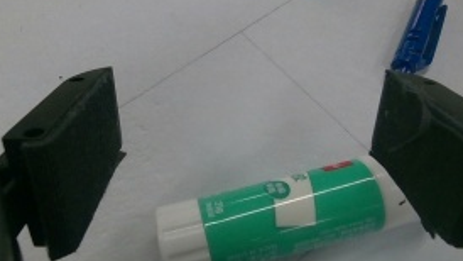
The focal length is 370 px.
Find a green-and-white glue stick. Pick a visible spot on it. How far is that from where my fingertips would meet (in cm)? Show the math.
Where the fingertips would meet: at (239, 111), depth ≈ 10.8 cm
Green-and-white glue stick: at (234, 229), depth ≈ 11.1 cm
Ahead = object depth − fingertip depth = 11.1 − 10.8 = 0.3 cm
Right of the fingertips ≈ -0.1 cm
Down from the fingertips ≈ 3.5 cm
Total distance = √(ahead² + right² + down²) = √(0.3² + (-0.1)² + 3.5²) = 3.5 cm
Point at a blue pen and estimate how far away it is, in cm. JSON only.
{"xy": [416, 48], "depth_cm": 16.2}
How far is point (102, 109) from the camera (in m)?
0.095
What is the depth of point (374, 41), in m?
0.175
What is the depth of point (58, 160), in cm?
7.2
